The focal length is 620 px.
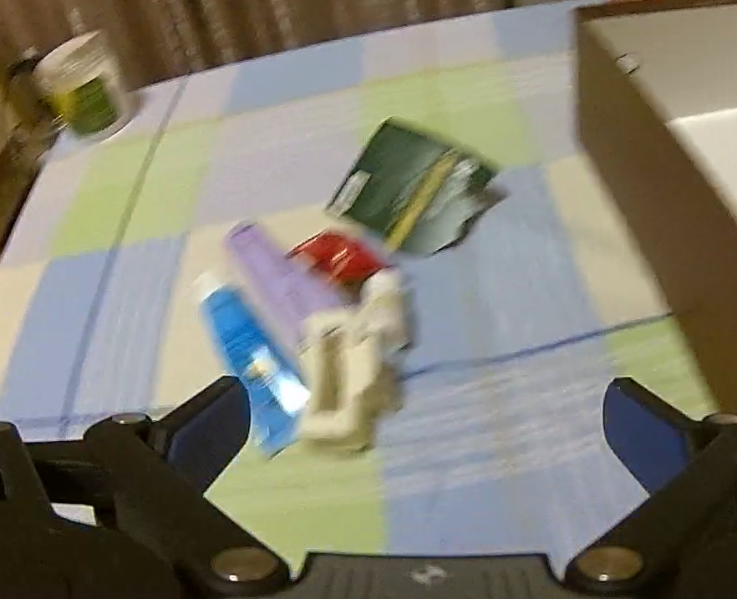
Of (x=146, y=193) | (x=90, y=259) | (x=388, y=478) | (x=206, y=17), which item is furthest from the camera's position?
(x=206, y=17)

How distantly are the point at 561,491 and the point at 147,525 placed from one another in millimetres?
274

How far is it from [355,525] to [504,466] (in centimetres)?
8.6

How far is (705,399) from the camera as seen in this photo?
314 millimetres

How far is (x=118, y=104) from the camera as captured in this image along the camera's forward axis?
0.639m

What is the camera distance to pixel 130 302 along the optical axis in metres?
0.469

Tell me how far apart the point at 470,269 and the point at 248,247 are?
160 mm

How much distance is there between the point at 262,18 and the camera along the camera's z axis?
1533 mm

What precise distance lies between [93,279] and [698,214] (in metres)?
0.456

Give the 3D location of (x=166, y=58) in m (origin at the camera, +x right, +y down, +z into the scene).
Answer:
(-0.570, -0.648, 1.563)

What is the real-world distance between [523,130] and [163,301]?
330 millimetres

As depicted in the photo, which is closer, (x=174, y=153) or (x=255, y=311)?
(x=255, y=311)

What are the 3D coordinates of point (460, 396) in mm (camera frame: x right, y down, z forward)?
(53, 57, 360)

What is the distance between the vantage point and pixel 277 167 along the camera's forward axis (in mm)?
545

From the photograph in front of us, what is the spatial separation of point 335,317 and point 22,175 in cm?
121.8

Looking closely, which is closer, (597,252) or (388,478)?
(388,478)

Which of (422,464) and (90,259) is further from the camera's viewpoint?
(90,259)

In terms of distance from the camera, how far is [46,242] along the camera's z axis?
0.543 m

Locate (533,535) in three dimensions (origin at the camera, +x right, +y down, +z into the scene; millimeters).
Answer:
(81, 121, 293)

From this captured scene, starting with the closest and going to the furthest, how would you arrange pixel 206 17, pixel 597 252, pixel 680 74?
pixel 597 252 → pixel 680 74 → pixel 206 17

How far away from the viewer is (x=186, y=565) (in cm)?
6.5

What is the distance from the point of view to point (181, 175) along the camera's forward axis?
56.9cm

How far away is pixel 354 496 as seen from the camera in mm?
331
